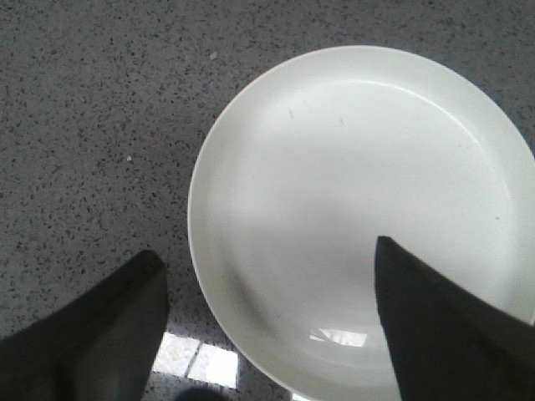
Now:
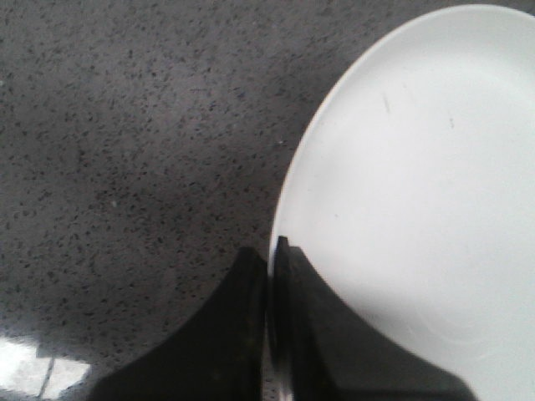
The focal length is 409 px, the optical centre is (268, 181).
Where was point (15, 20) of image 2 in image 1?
[23, 33]
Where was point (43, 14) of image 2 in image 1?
[44, 23]
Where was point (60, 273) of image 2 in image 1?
[74, 230]
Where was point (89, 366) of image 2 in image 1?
hidden
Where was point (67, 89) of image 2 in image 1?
[66, 80]
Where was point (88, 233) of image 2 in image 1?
[92, 195]
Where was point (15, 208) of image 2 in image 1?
[36, 181]
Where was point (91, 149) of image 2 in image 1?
[89, 126]
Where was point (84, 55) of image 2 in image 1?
[77, 49]
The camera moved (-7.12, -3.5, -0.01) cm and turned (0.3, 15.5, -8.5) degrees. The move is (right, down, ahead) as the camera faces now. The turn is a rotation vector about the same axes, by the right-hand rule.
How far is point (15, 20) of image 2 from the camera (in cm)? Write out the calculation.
Match in image 1: (23, 33)
Lens distortion: small
With the camera's turn undone = (23, 33) rotated by (-0.3, -15.5, 8.5) degrees = (-127, -51)
Disparity in x = -127 - 15 = -142 px
Pixels from centre = -127 - 268 = -395 px
Depth = (focal length * move right - pixels from centre * move ahead) / disparity = (409 * (-7.12) - (-395) * (-0.01)) / (-142) = (-2912.08 - 3.95) / (-142) = -2916.03 / (-142) = 20.5 cm
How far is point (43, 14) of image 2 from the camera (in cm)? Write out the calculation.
Match in image 1: (44, 23)
Lens distortion: small
With the camera's turn undone = (44, 23) rotated by (-0.3, -15.5, 8.5) degrees = (-94, -55)
Disparity in x = -94 - 43 = -137 px
Pixels from centre = -94 - 268 = -362 px
Depth = (focal length * move right - pixels from centre * move ahead) / disparity = (409 * (-7.12) - (-362) * (-0.01)) / (-137) = (-2912.08 - 3.62) / (-137) = -2915.7 / (-137) = 21.3 cm
